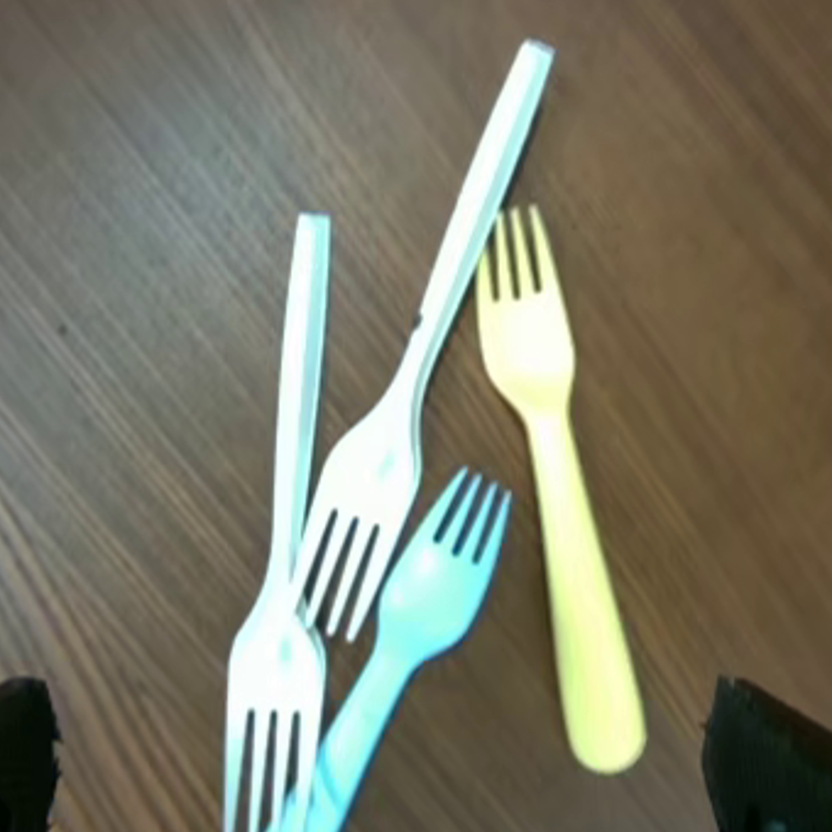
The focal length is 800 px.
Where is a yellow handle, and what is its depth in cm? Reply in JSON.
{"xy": [605, 708], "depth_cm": 22.5}
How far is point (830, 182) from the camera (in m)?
0.24
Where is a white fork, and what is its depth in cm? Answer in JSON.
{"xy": [277, 647], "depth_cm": 22.2}
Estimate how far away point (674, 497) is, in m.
0.24
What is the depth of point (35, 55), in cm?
22.3
